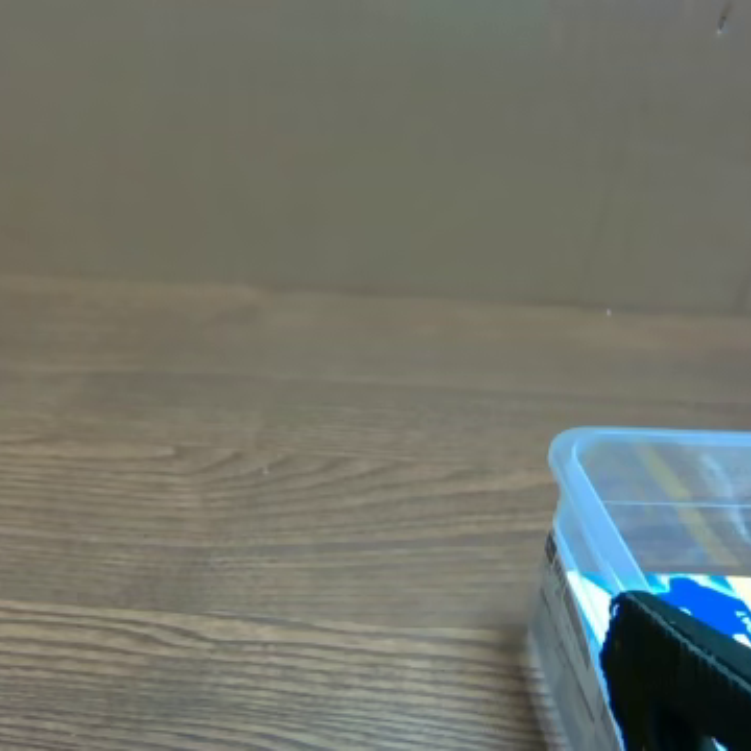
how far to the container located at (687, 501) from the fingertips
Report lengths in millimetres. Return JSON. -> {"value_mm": 246}
